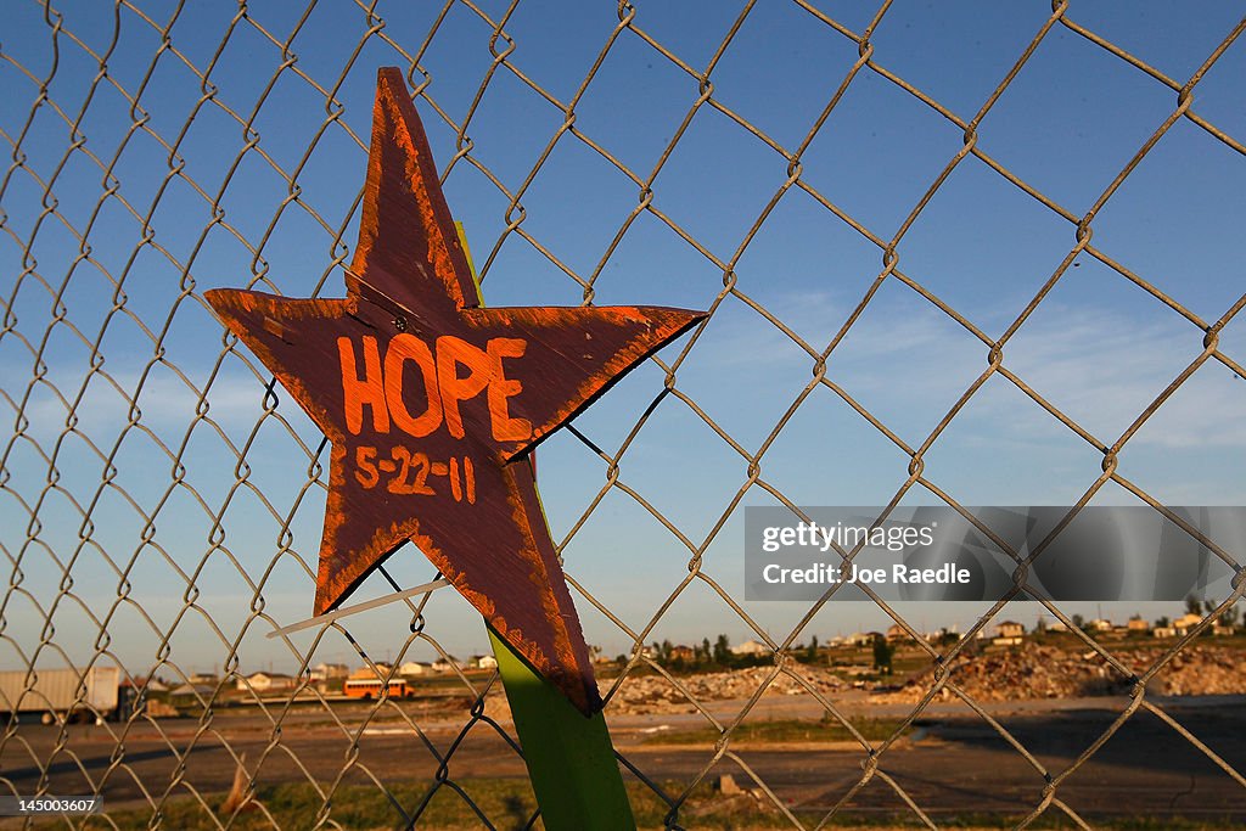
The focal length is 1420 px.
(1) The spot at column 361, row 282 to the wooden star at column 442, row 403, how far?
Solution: around 7.2 cm
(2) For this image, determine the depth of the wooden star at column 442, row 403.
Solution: around 69.7 cm
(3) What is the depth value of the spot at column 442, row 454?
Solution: around 69.8 cm
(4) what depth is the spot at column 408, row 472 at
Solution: around 70.1 cm
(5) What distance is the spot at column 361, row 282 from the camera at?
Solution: around 70.1 cm
